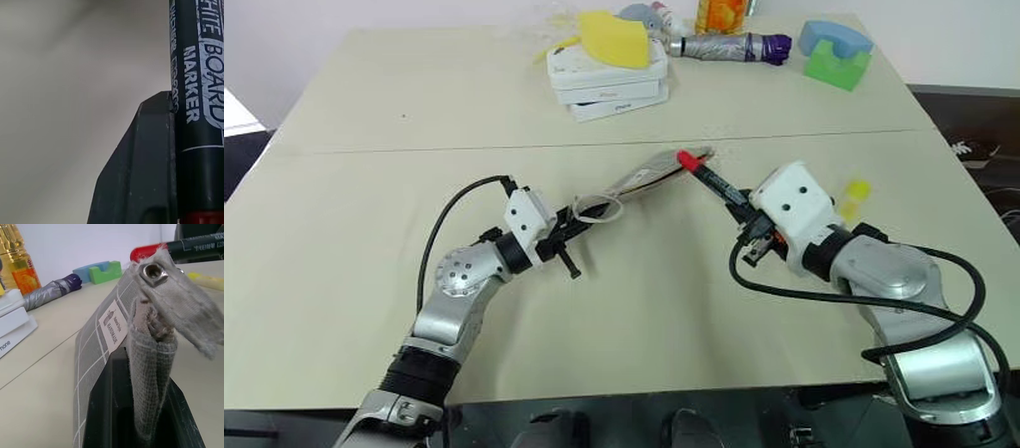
Depth reading at the red marker at (198,45)? Use cm. Just the number. 9.1
Has pixel (77,28) got more than 10 centimetres of space between it and the camera? True or false? True
What distance is pixel (62,63) from the camera at? Use cm. Just the number. 19.3
Can you tell how far pixel (221,112) is from the camera? Use cm. Just the number. 8.0
